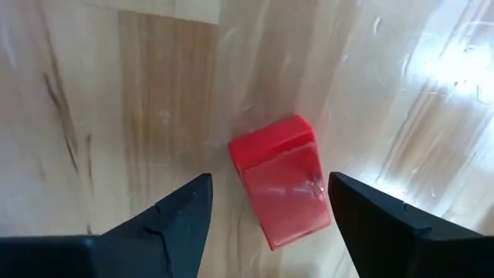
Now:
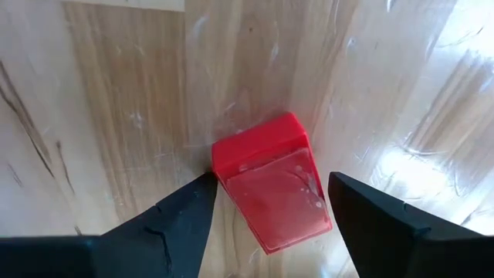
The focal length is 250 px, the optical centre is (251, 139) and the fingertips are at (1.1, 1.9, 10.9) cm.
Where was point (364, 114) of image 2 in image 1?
[356, 119]
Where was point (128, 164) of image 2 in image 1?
[150, 160]
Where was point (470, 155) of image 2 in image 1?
[438, 161]
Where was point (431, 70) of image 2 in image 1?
[407, 83]
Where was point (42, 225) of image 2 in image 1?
[57, 223]
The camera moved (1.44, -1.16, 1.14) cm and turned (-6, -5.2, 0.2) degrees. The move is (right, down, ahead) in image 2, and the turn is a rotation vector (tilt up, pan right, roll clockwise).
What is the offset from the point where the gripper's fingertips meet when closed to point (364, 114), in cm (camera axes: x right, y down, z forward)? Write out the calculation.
Same point in image 1: (356, 119)
Lens distortion: small
Corrected for the turn = (356, 119) rotated by (6, 5.2, -0.2) degrees = (386, 90)
Parallax in y = 90 − 114 = -24 px
Pixels from centre = 90 − 139 = -49 px
Depth = (focal length × move down − pixels from centre × move ahead) ÷ parallax = (250 × (-1.16) − (-49) × 1.14) ÷ (-24) = (-290 − (-55.86)) ÷ (-24) = -234.14 ÷ (-24) = 9.8 cm
Right of the camera = (x − centre x) × depth ÷ focal length = (364 − 251) × 9.8 ÷ 250 = 4.4 cm
Down from the camera = (y − centre y) × depth ÷ focal length = (114 − 139) × 9.8 ÷ 250 = -1.0 cm
Offset = (right, down, depth) − fingertips = (4.4, -1.0, 9.8) − (1.1, 1.9, 10.9) = (3.3, -2.9, -1.1) cm
Between the fingers? no
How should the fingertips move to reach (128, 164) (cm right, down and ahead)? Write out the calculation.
Same point in image 1: (150, 160)
Lens distortion: small
Corrected for the turn = (150, 160) rotated by (6, 5.2, -0.2) degrees = (176, 134)
Parallax in x = 176 − 128 = 48 px
Pixels from centre = 176 − 251 = -75 px
Depth = (focal length × move right − pixels from centre × move ahead) ÷ parallax = (250 × 1.44 − (-75) × 1.14) ÷ 48 = (360 − (-85.5)) ÷ 48 = 445.5 ÷ 48 = 9.3 cm
Right of the camera = (x − centre x) × depth ÷ focal length = (128 − 251) × 9.3 ÷ 250 = -4.6 cm
Down from the camera = (y − centre y) × depth ÷ focal length = (164 − 139) × 9.3 ÷ 250 = 0.9 cm
Offset = (right, down, depth) − fingertips = (-4.6, 0.9, 9.3) − (1.1, 1.9, 10.9) = (-5.7, -1.0, -1.6) cm
Between the fingers? no
